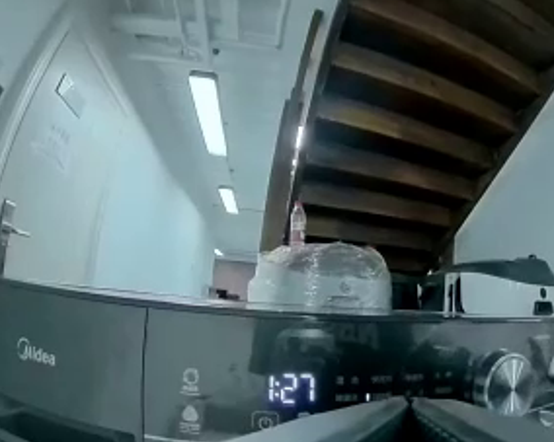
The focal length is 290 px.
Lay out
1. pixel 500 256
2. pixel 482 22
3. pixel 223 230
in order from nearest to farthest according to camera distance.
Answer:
1. pixel 482 22
2. pixel 500 256
3. pixel 223 230

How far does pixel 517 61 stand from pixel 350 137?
1046 mm

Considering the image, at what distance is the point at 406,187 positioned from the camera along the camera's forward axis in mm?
1803

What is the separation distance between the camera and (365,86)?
1.401 m

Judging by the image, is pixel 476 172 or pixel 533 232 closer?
pixel 533 232

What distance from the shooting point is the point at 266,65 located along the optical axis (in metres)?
2.207

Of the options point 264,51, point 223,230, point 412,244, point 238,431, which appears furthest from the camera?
point 223,230

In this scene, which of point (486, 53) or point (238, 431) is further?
point (486, 53)

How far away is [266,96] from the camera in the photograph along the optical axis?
2.552 meters

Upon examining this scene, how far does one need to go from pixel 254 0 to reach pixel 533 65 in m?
1.607

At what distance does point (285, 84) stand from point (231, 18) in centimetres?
74.9

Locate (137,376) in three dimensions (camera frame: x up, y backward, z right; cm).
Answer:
(-10.0, -19.6, -10.2)

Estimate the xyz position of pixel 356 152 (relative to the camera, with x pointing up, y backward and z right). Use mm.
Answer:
(404, -1674, 434)

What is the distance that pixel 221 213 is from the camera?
4.541m

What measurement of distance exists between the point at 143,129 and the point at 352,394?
2801 mm

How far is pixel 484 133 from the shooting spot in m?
1.450

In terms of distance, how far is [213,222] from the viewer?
455.0cm

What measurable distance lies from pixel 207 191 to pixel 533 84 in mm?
3839

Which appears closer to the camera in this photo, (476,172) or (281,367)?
(281,367)

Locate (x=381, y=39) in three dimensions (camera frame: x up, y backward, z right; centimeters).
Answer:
(88.4, -126.4, 42.5)

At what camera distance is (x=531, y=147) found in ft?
4.223

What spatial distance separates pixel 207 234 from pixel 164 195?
1.347 metres

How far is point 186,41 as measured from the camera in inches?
73.73
